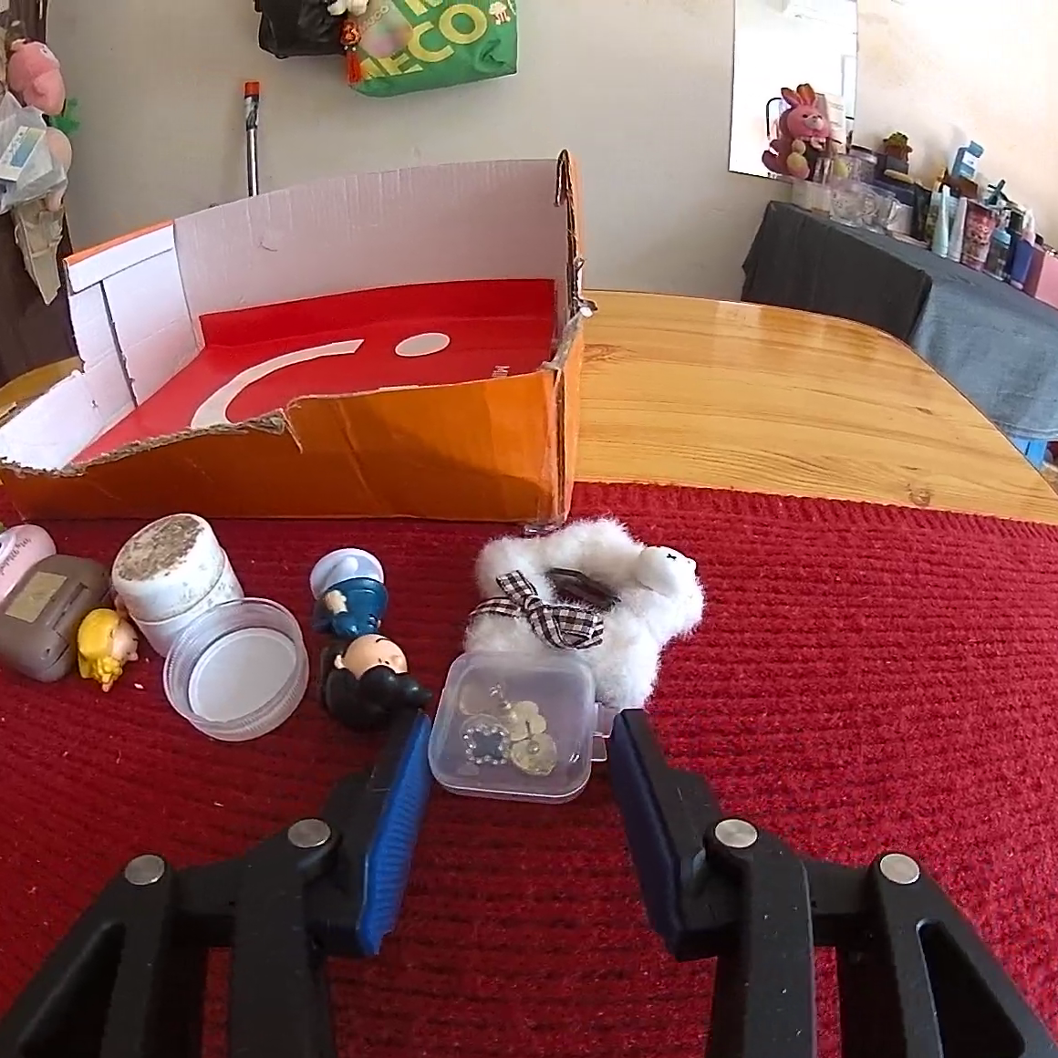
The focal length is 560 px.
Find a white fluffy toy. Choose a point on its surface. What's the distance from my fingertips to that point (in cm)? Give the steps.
Where the fingertips would meet: at (522, 737), depth ≈ 12.9 cm
White fluffy toy: at (656, 586), depth ≈ 13.8 cm
Forward = object depth - fingertip depth = 13.8 - 12.9 = 0.9 cm
Right of the fingertips ≈ 3.4 cm
Down from the fingertips ≈ -3.5 cm
Total distance = √(forward² + right² + down²) = √(0.9² + 3.4² + (-3.5)²) = 5.0 cm
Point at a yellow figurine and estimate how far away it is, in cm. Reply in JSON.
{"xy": [103, 639], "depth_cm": 13.2}
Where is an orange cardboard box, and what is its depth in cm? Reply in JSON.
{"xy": [483, 446], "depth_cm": 15.7}
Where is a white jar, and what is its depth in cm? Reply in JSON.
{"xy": [169, 574], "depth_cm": 12.9}
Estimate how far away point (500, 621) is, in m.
0.136
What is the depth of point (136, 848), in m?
0.103
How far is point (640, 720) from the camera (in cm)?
10.9
